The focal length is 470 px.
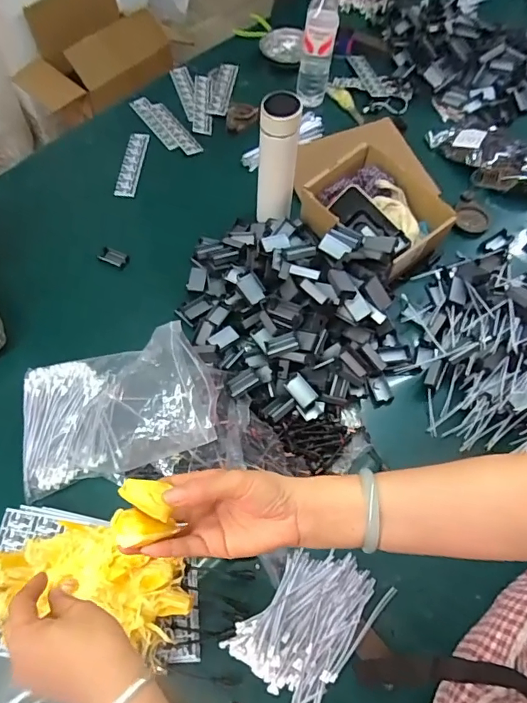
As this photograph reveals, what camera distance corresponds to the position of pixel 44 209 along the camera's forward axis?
3.080ft

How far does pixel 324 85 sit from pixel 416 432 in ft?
2.549

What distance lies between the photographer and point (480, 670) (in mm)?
389

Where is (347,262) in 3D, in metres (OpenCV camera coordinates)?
(0.126, -0.134, 0.773)

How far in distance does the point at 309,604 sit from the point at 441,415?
36.4 centimetres

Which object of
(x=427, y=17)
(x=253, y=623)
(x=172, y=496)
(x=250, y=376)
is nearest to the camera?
(x=172, y=496)

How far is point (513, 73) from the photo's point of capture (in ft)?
3.761

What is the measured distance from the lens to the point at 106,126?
1.043 m

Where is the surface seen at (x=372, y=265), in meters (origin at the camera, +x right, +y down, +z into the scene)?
(0.170, -0.132, 0.799)

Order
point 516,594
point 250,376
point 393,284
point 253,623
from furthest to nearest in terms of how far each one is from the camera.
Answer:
point 393,284 > point 250,376 > point 253,623 > point 516,594

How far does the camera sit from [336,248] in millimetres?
801

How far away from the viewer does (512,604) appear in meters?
0.464

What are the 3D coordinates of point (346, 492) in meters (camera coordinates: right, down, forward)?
(0.067, 0.116, 0.381)

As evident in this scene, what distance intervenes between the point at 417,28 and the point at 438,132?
28.0cm

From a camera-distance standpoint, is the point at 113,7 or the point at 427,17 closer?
the point at 427,17

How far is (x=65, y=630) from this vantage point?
0.305m

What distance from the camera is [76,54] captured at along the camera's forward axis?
171.4 cm

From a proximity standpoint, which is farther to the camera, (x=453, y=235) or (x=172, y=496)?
(x=453, y=235)

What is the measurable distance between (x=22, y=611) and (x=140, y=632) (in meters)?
0.245

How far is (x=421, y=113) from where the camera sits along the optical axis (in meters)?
1.107

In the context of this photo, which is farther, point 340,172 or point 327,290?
point 340,172

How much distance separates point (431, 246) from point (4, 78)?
1841 mm

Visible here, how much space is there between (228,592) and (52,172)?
84.8cm
